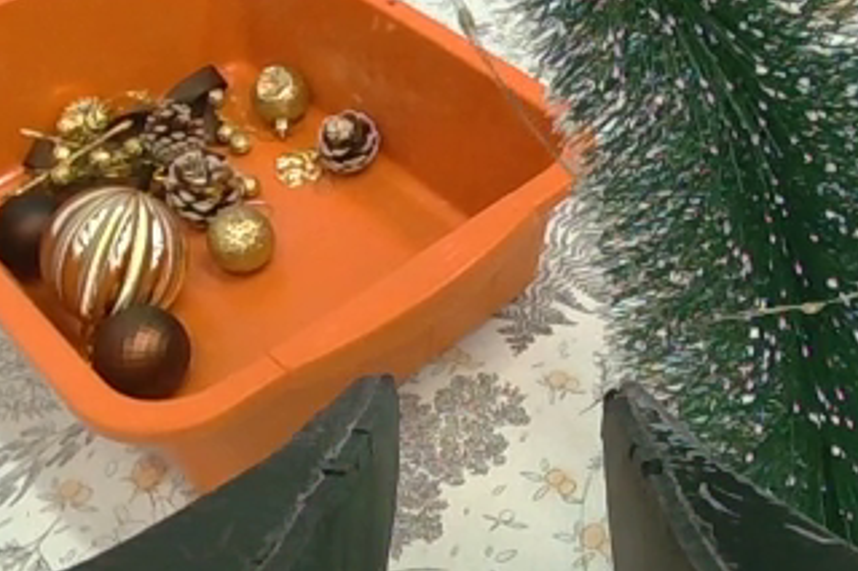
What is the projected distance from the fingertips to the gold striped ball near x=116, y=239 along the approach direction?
27.9 cm from the fingertips.

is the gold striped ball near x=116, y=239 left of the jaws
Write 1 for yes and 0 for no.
1

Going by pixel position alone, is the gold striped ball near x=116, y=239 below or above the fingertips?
The gold striped ball near x=116, y=239 appears above the fingertips in the photo.

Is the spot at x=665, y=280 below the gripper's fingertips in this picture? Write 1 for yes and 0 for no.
0.

